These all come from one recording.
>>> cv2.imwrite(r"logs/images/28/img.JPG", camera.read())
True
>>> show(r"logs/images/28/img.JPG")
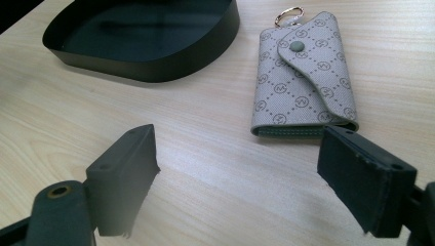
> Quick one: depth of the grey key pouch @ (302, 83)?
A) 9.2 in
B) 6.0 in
B
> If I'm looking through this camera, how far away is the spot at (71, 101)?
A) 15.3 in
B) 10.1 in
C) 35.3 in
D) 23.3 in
B
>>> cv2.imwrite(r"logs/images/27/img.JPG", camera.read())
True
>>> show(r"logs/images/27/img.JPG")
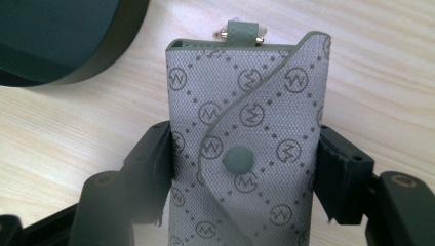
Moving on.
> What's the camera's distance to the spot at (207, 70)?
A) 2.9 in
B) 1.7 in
A
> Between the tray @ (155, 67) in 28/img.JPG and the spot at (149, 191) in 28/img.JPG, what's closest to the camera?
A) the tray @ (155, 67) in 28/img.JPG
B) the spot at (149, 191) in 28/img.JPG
B
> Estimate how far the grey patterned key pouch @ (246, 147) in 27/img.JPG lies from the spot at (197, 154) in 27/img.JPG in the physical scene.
0.7 in
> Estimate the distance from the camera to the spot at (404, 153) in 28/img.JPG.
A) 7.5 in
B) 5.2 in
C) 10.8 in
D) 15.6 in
B
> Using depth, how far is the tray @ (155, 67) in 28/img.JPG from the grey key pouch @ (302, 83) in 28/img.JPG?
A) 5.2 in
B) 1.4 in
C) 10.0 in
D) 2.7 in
A
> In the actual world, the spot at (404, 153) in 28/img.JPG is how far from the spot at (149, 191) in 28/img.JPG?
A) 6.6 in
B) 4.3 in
A
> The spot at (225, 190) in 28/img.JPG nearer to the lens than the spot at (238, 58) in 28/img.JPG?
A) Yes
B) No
A
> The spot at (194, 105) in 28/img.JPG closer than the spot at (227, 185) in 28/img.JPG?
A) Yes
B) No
B
